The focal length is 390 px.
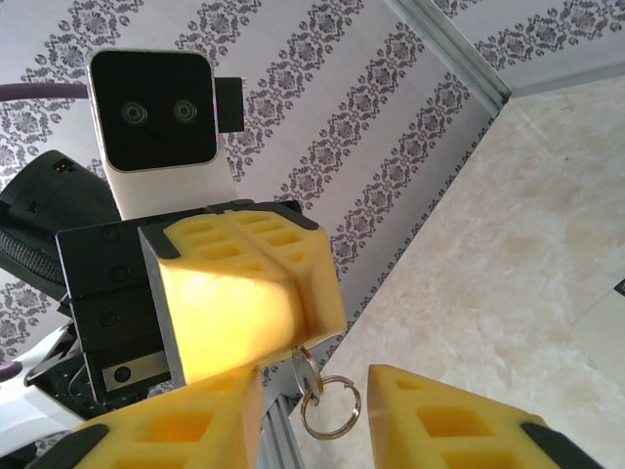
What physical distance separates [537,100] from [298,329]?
2.288 feet

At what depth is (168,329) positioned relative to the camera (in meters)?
0.107

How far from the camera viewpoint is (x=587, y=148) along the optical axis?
48.5 cm

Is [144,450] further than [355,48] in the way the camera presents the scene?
No

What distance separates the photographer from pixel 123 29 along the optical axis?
1.911 ft

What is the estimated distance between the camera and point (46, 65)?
56.5 cm

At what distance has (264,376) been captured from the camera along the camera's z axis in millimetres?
746

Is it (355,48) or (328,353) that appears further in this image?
(328,353)

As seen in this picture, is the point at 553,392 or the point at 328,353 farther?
the point at 328,353

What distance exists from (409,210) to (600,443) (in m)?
0.510

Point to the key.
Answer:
(309, 360)

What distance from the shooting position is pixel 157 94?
143 millimetres

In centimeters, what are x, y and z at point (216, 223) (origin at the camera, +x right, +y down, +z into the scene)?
(-3.2, -0.5, 12.8)

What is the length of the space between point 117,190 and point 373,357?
520 mm

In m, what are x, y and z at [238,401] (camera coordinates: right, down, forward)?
(-0.014, 0.030, 0.072)

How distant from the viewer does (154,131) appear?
14.7cm

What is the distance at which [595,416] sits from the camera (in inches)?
12.50

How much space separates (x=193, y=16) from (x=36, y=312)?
540 millimetres
